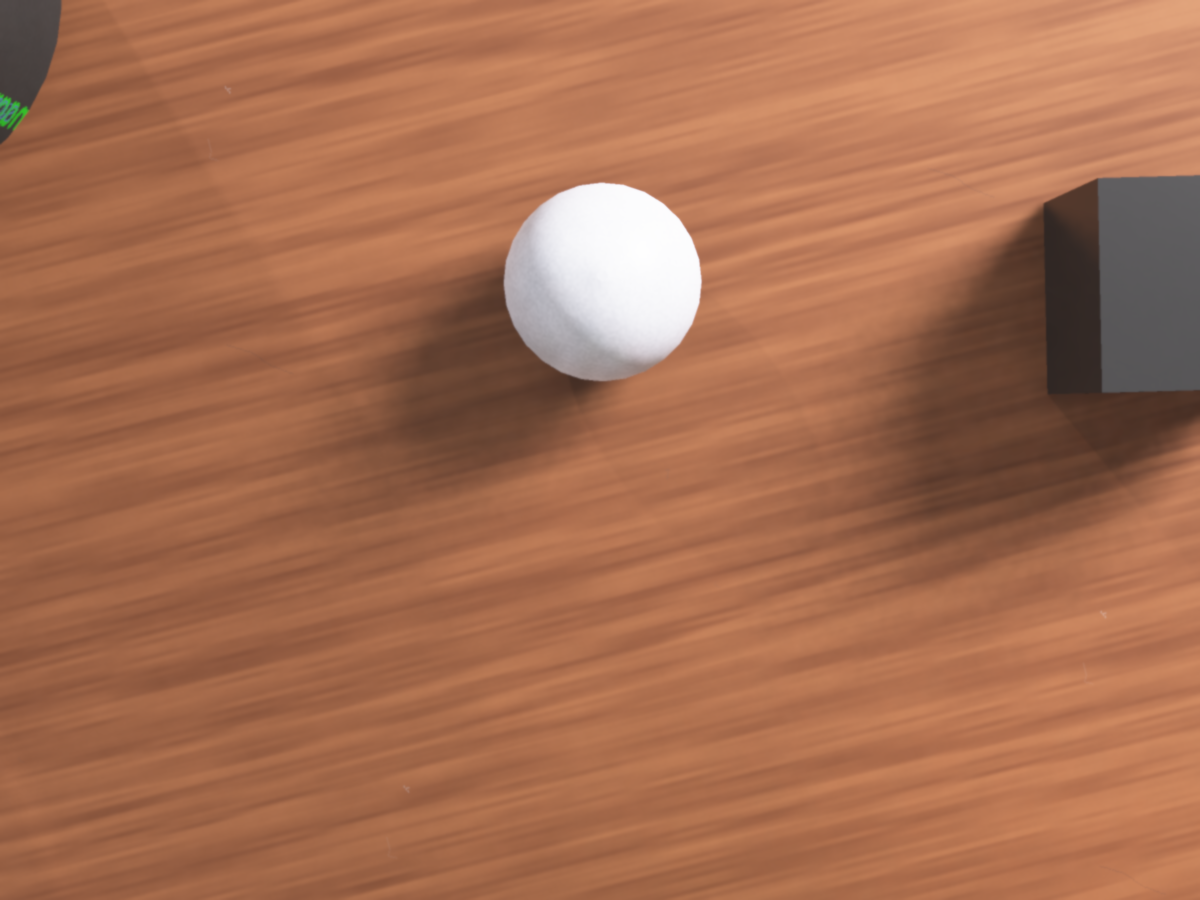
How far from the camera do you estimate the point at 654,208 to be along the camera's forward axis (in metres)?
0.344

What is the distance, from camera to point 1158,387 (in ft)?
1.094

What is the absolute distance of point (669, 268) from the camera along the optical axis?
0.339 metres

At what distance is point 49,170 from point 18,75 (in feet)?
0.085

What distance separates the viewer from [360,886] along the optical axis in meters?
0.377

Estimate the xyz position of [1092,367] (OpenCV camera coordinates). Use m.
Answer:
(0.096, -0.016, 0.340)

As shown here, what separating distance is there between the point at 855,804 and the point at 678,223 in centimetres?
13.1

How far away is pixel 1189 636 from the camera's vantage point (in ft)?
1.233

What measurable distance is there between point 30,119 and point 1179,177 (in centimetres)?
23.6

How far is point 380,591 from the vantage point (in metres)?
0.376

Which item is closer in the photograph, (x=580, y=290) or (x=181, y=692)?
(x=580, y=290)

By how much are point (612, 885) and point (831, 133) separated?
168 mm

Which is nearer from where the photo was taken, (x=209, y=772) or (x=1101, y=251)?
(x=1101, y=251)

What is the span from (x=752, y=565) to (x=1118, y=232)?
4.05 inches

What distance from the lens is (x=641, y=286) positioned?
1.101 ft

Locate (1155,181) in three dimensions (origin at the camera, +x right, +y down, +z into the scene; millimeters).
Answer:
(106, -51, 333)

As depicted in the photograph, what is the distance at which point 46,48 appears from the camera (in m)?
0.362

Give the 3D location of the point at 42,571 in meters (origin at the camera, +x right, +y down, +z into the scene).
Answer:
(-0.120, 0.026, 0.375)

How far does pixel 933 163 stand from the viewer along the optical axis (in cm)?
37.3

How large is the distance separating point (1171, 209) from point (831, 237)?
7.2 centimetres
